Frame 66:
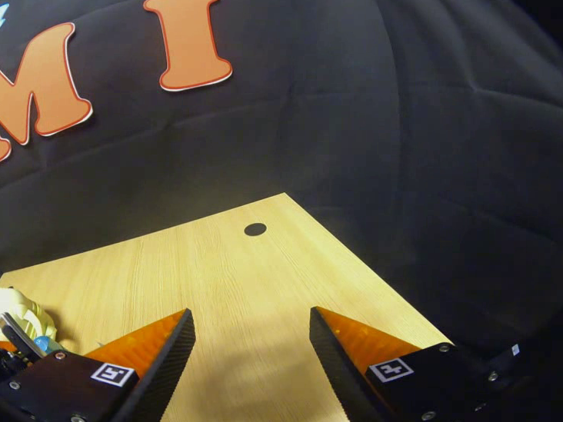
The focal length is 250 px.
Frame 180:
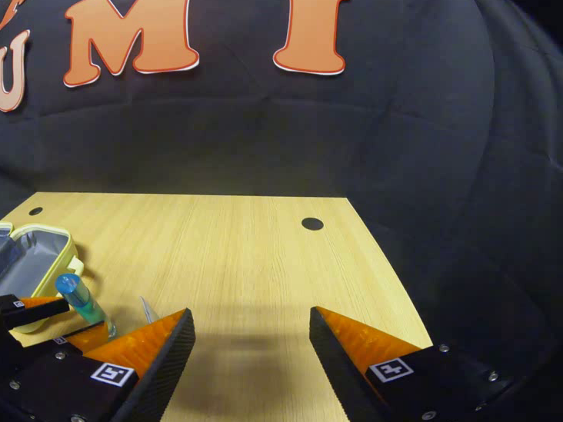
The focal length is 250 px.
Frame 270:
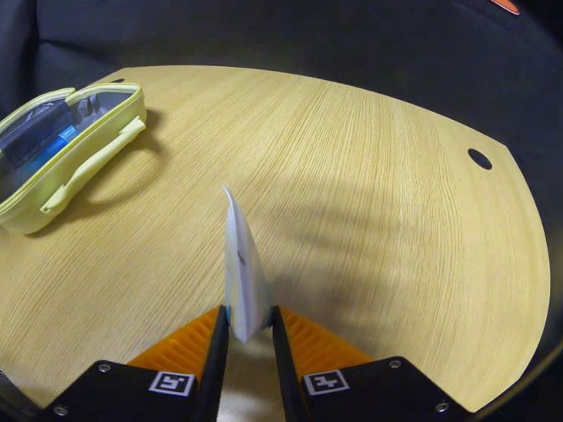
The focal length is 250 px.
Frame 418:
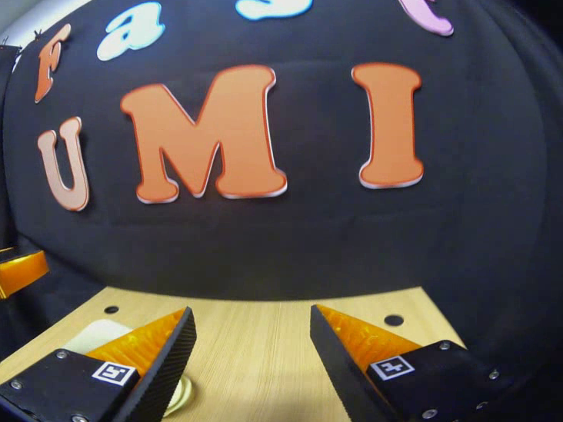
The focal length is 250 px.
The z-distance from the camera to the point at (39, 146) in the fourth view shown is 47 centimetres.
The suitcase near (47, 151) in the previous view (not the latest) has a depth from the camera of 23 centimetres.
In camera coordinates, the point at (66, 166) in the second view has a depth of 51 centimetres.
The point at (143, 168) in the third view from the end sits 56 centimetres from the camera.
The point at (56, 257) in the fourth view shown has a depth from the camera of 63 centimetres.
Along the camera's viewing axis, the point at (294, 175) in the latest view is 49 centimetres out.
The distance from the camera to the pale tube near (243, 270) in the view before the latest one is 12 centimetres.
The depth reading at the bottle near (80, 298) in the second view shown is 21 centimetres.
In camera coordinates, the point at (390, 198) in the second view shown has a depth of 66 centimetres.
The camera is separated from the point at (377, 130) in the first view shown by 61 centimetres.
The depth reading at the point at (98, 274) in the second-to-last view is 18 centimetres.
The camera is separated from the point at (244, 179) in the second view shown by 62 centimetres.
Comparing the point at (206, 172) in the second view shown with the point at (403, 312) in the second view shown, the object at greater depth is the point at (206, 172) in the second view shown.
